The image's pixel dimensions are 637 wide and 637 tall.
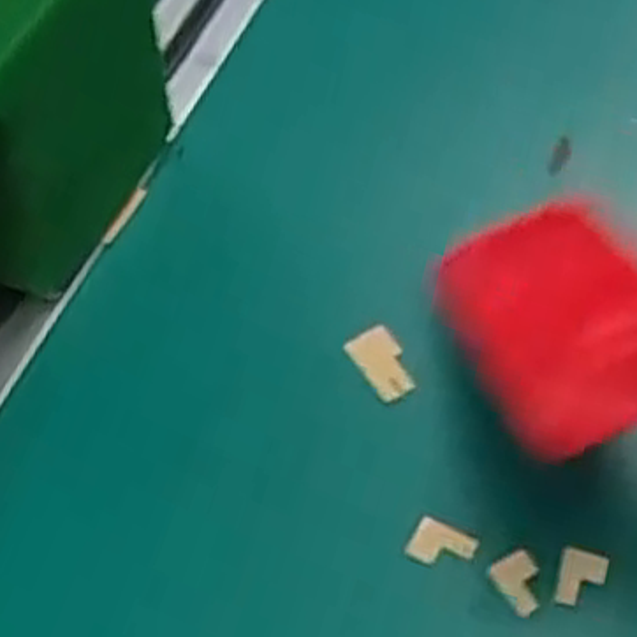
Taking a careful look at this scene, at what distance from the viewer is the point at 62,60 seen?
1.318 feet

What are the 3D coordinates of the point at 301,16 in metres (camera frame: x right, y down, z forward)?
(-0.013, -0.239, 0.972)

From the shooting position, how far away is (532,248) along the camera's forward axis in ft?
1.358

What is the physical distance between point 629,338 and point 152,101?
19.2 cm

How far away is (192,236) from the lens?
3.474 feet

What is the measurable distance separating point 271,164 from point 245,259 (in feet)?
0.287

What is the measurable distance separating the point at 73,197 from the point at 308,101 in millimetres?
635

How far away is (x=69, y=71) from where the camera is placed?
0.406 meters

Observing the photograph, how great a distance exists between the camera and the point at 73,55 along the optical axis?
0.404 m

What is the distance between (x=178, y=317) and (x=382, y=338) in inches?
20.41

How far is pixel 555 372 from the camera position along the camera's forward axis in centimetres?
36.5

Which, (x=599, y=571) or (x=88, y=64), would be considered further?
(x=88, y=64)

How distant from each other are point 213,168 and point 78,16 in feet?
2.082

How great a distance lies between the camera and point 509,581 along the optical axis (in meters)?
0.370

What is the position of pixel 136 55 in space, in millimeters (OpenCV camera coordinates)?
(-63, -91, 430)

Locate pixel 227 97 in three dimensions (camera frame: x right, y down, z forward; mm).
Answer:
(-73, -179, 1004)

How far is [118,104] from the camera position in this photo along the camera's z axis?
1.406 feet

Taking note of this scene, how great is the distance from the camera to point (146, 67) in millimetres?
440

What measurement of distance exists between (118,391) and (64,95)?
0.440 metres
